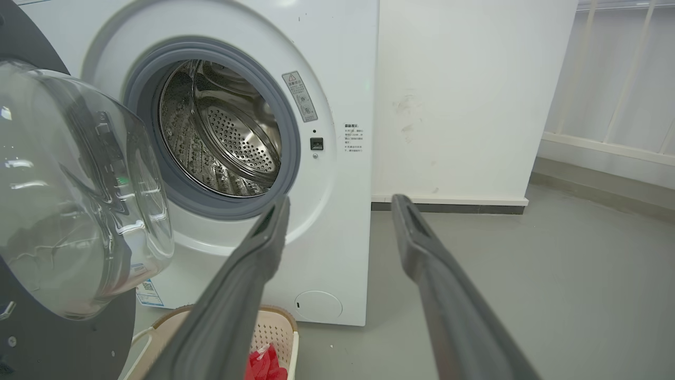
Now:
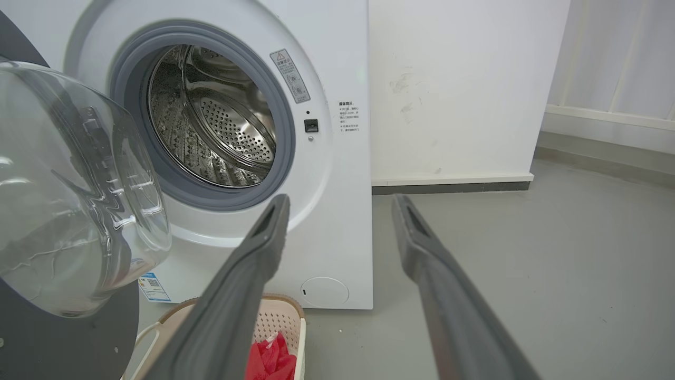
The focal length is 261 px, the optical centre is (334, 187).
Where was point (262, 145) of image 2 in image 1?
[265, 156]
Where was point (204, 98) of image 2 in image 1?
[212, 107]
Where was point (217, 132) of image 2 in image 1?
[221, 140]
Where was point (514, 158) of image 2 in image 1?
[509, 183]
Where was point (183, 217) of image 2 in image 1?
[184, 224]
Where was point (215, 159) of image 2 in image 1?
[217, 167]
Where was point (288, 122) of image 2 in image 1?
[295, 138]
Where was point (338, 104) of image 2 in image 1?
[344, 126]
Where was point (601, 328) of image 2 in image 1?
[589, 356]
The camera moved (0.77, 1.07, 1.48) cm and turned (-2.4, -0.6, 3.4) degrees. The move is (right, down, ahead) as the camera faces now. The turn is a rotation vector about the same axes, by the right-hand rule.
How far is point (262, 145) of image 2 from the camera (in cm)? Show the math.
Match in image 1: (265, 156)
Lens distortion: small
Without the rotation = (265, 156) rotated by (2.4, 0.6, -3.4) degrees = (265, 149)
Disparity in y = 149 − 145 = 4 px, too small to triangulate
Depth by eye ≈ 86.7 cm
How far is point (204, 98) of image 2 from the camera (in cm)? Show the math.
Match in image 1: (212, 107)
Lens distortion: small
Without the rotation = (212, 107) rotated by (2.4, 0.6, -3.4) degrees = (209, 103)
Disparity in x = 209 − 204 = 5 px, too small to triangulate
Depth by eye ≈ 79.8 cm
